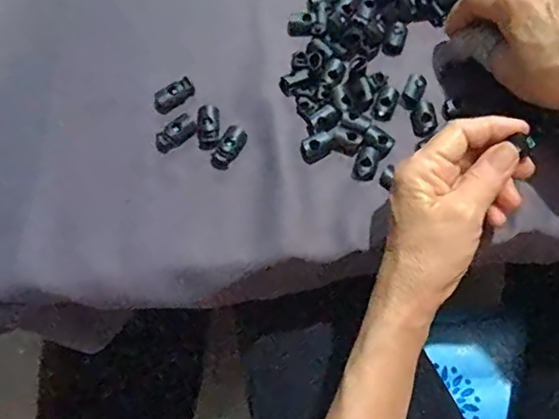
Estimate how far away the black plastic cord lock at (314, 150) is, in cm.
37.3
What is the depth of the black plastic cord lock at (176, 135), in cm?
38.0
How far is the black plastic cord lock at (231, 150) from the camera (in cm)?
37.6
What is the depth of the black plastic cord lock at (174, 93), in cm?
38.5
